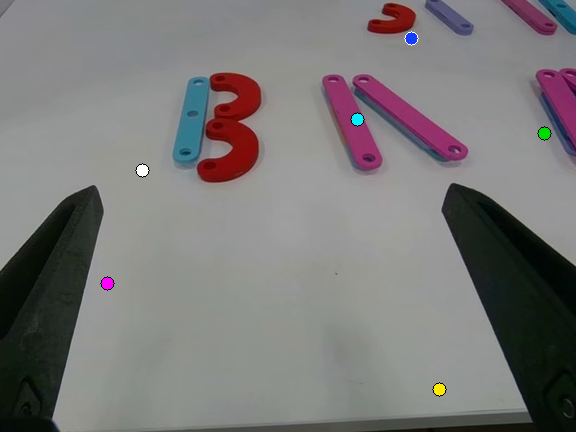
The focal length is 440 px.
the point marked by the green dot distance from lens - 360 millimetres
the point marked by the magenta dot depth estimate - 257 millimetres
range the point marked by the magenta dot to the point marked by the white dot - 102 millimetres
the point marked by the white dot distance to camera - 326 millimetres
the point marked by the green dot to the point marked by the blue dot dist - 175 millimetres
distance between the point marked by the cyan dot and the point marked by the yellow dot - 209 millimetres
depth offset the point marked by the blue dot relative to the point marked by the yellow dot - 244 millimetres
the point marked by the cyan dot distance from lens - 355 millimetres
